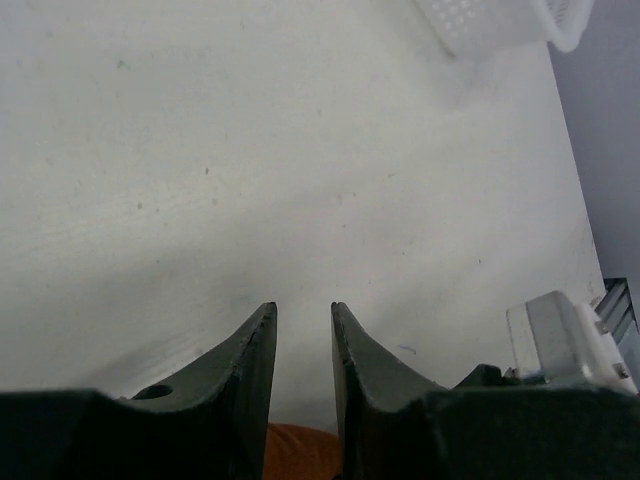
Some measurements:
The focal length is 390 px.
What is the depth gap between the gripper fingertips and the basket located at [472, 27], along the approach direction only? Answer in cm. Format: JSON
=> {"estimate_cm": 29.7}
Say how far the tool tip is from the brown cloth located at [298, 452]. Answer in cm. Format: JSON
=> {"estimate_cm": 11.3}
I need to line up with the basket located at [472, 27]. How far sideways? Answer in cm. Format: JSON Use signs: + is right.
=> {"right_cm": 14.3}
